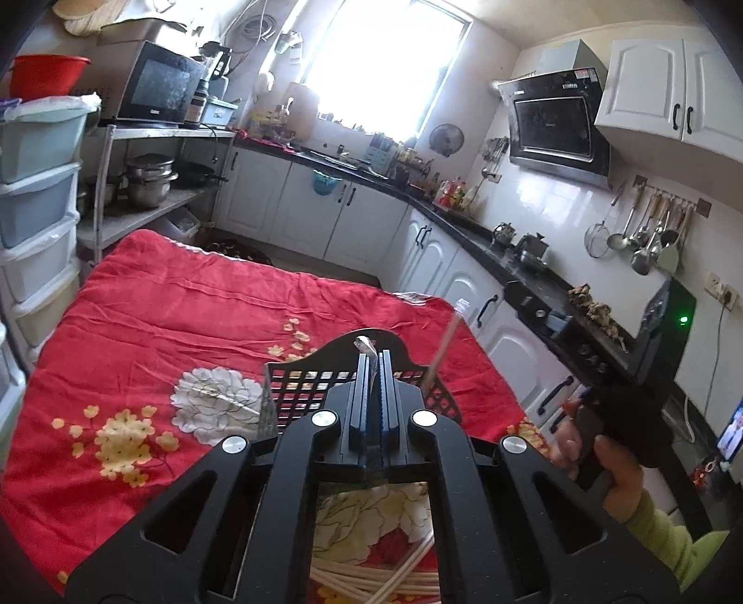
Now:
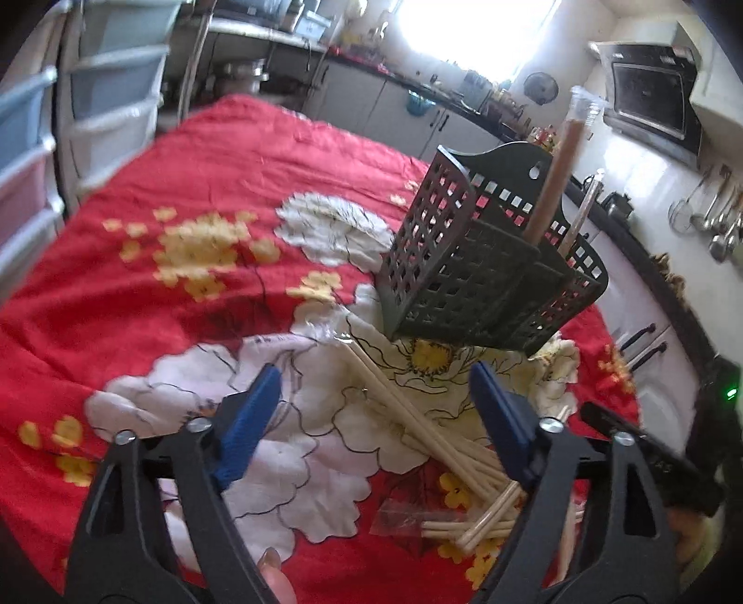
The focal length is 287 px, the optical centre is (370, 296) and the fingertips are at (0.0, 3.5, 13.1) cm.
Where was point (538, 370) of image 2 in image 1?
[410, 493]
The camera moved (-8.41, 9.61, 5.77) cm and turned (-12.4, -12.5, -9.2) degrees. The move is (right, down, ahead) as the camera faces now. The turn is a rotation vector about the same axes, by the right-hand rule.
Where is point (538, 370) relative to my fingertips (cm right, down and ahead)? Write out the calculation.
Same point in image 1: (410, 493)
Lens distortion: too large to triangulate
Depth ≈ 23.4 cm
Right of the camera ≈ 16.1 cm
Down from the camera ≈ 7.1 cm
Offset = (right, down, depth) - fingertips = (16.1, 7.1, 23.4) - (0.0, 3.5, 13.1) = (16.1, 3.6, 10.3) cm
Would closing now pinch that exact spot? no
